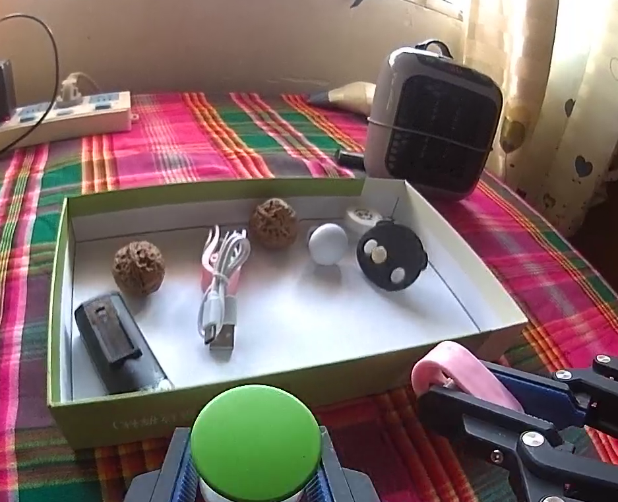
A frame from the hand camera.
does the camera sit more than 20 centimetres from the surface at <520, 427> no
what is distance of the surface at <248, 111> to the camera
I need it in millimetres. About 487 millimetres from the camera.
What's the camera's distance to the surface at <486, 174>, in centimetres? Around 51.1 centimetres.
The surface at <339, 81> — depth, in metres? Roughly 0.657 metres.
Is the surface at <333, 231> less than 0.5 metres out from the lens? yes
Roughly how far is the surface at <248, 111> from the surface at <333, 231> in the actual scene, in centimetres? The distance is about 30.1 centimetres.
